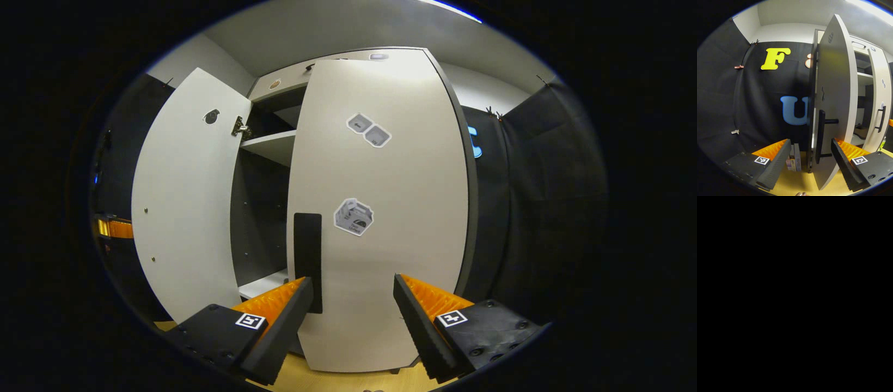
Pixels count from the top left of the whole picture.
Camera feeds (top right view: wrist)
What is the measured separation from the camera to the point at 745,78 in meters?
0.776

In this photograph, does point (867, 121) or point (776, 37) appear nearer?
point (867, 121)

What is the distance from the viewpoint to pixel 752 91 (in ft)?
2.605

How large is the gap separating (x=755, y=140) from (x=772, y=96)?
591 millimetres

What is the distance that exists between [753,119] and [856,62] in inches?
42.98

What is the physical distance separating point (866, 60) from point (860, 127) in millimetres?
555

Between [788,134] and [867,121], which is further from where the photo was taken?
[788,134]

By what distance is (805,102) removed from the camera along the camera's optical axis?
2.818 ft

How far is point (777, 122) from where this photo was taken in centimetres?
83.3

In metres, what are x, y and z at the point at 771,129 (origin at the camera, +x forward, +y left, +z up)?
(0.821, 0.253, -0.358)

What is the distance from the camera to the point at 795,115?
852 millimetres

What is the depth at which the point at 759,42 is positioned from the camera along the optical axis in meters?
0.812

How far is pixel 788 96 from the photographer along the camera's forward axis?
0.848 meters

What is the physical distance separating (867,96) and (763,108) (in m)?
0.970

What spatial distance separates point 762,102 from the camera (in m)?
0.814

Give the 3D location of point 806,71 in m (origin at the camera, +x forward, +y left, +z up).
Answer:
(0.867, -0.113, 0.319)
